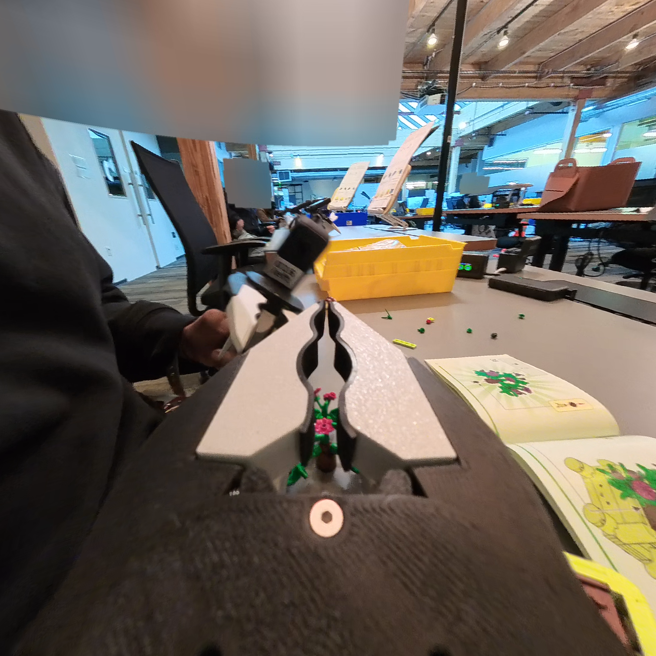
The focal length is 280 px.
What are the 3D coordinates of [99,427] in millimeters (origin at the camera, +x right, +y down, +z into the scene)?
(-177, 77, 213)

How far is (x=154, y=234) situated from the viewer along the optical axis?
15.200ft

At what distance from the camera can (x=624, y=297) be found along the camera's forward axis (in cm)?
51.0

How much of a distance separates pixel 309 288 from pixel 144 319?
379mm

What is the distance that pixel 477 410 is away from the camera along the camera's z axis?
23.2cm

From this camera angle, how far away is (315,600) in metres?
0.041

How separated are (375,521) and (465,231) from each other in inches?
148.28

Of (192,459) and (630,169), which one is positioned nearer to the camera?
(192,459)

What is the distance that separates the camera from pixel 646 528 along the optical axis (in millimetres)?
143

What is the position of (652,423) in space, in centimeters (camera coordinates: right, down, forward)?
(27.1, 8.0, 23.0)

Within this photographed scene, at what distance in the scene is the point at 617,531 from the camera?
0.469 ft

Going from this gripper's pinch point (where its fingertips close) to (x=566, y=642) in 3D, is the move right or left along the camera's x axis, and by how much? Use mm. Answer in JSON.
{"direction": "right", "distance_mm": 33}

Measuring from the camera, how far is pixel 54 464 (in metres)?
0.174

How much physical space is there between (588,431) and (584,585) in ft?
0.511

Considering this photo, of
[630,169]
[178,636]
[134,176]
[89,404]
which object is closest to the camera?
[178,636]

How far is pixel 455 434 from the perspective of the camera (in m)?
0.069

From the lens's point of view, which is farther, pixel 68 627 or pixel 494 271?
pixel 494 271

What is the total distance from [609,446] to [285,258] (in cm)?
31.3

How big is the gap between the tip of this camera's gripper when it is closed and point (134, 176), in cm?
558.3

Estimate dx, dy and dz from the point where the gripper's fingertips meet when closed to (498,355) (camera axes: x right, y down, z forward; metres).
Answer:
(0.211, 0.048, 0.187)

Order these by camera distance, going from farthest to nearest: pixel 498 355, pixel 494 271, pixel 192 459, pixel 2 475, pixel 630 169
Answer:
pixel 630 169, pixel 494 271, pixel 498 355, pixel 2 475, pixel 192 459

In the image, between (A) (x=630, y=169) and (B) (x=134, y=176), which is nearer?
(A) (x=630, y=169)

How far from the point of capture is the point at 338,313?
0.393 ft

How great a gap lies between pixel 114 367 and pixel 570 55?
8.103 metres

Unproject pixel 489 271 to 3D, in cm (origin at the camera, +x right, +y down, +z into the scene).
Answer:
(43.9, -15.3, 74.9)

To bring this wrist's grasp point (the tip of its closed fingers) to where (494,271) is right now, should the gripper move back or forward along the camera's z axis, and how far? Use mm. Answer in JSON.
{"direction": "forward", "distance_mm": 607}

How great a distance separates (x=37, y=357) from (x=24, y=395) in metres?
0.027
